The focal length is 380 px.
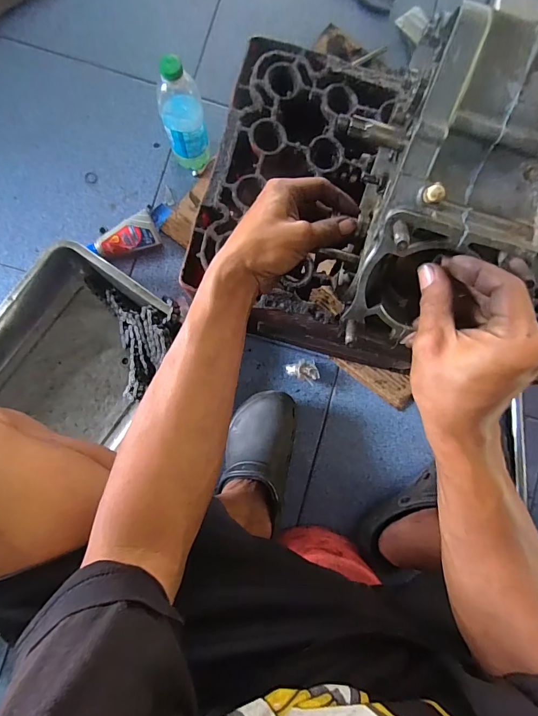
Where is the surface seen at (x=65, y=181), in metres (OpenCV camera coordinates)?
(-0.364, -0.316, 0.687)

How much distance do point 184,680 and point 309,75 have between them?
559 millimetres

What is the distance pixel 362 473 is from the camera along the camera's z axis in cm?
68.1

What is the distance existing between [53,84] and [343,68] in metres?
0.573

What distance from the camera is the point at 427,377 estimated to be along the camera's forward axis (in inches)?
10.00

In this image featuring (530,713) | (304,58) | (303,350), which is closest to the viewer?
(530,713)

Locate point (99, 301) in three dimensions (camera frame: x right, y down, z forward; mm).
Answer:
(-291, -97, 661)

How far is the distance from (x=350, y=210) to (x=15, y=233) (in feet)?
2.031

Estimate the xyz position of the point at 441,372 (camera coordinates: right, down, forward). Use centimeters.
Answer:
(11.0, 0.9, 24.4)

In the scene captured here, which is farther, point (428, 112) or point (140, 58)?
point (140, 58)

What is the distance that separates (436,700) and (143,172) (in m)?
0.801

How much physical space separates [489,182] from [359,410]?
0.460 meters

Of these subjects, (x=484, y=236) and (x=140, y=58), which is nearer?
(x=484, y=236)

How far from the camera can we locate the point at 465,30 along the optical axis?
0.240 metres

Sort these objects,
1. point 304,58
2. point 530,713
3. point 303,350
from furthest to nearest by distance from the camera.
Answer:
point 303,350, point 304,58, point 530,713

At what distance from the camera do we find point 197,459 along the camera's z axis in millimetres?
297

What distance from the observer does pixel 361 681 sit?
1.041 feet

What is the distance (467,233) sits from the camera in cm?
27.1

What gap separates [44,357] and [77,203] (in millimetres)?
281

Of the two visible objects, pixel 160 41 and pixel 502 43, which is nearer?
pixel 502 43

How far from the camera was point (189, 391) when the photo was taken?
292mm

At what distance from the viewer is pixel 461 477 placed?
0.862 ft

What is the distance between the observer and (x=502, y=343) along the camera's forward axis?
22.2cm
